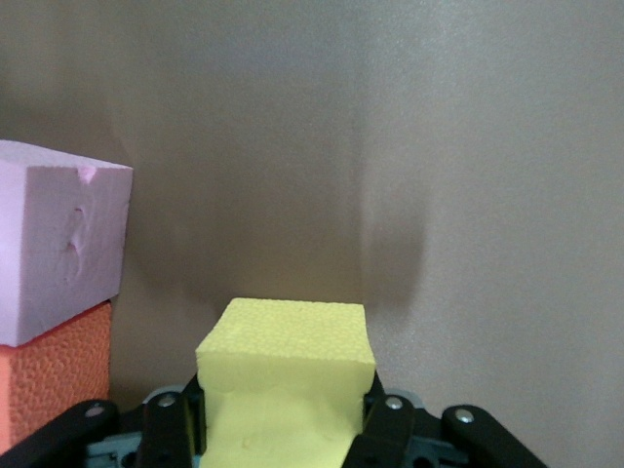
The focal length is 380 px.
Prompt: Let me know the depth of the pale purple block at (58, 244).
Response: About 136 millimeters.

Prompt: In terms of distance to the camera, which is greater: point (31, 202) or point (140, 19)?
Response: Point (140, 19).

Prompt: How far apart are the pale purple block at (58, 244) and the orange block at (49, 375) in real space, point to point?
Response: About 55 millimeters.

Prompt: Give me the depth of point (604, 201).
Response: About 160 millimeters.

